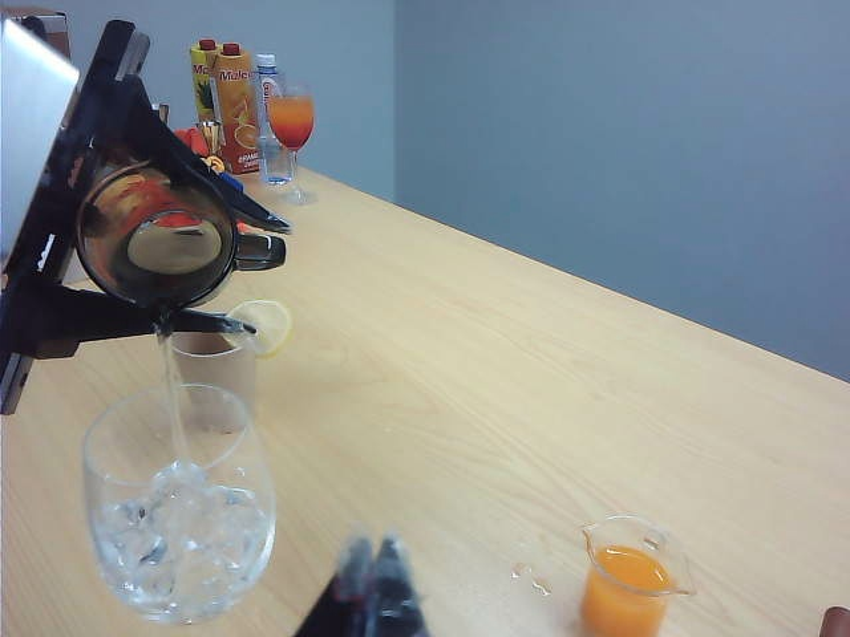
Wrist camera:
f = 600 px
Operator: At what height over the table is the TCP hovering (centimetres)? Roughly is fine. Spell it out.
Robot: twenty-eight centimetres
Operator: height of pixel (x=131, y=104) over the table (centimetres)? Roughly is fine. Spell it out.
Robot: thirty-two centimetres
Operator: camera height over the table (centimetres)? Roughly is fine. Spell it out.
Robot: thirty-six centimetres
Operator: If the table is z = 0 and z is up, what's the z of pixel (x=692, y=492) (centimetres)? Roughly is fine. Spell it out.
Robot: zero centimetres
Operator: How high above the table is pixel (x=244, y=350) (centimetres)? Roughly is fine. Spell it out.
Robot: nine centimetres
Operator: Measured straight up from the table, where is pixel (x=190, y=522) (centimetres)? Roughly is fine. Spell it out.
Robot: sixteen centimetres
